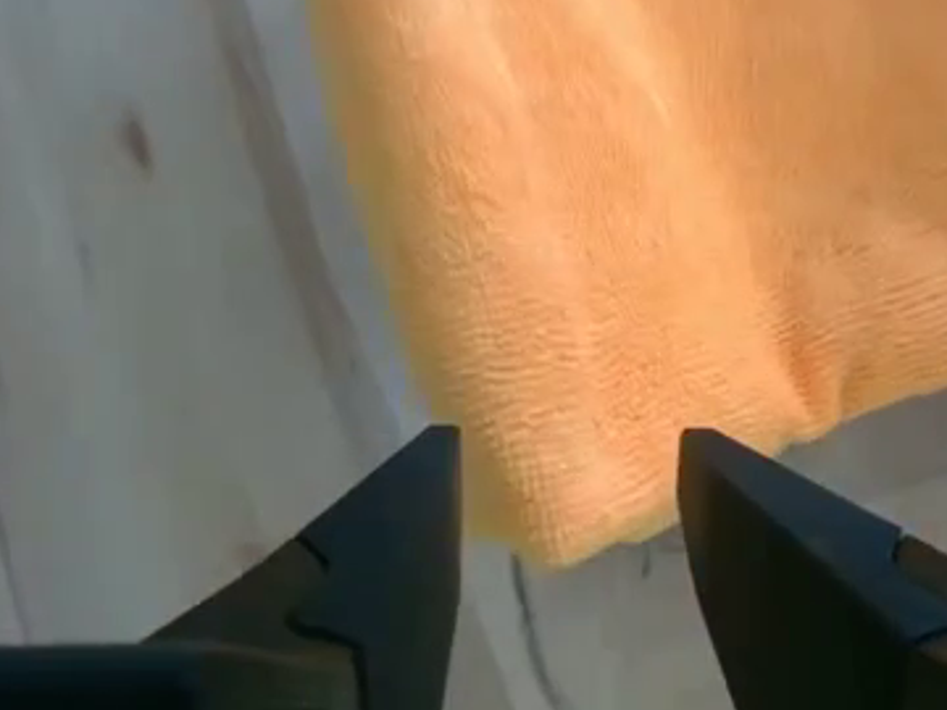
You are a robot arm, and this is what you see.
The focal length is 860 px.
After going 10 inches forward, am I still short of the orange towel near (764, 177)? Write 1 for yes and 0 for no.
0
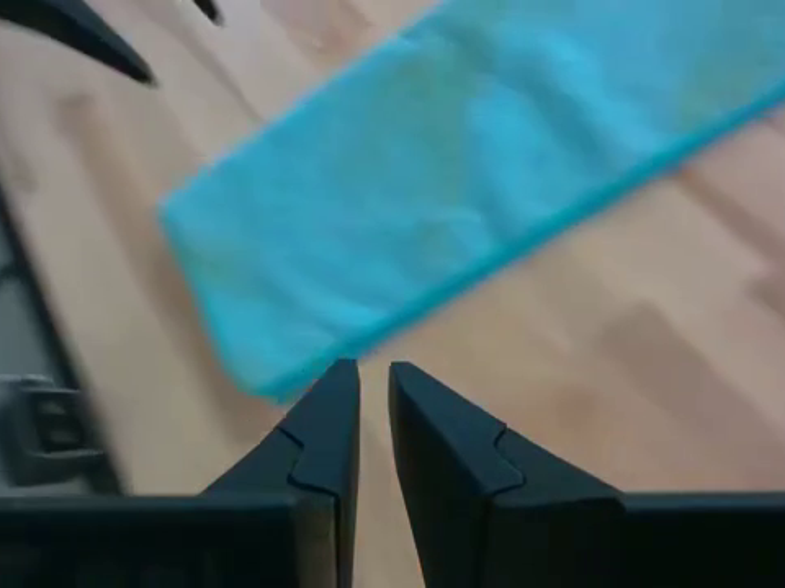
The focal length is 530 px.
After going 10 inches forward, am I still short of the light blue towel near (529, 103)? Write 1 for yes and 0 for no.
0
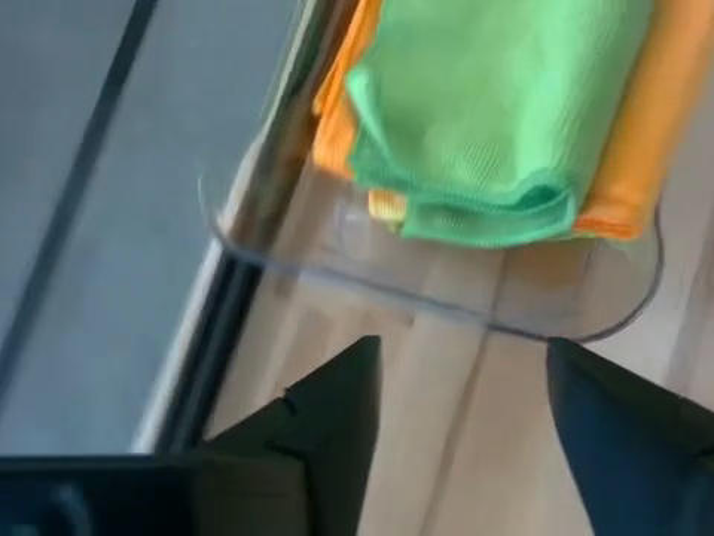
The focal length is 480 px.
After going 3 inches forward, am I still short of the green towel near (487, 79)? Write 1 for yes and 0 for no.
1
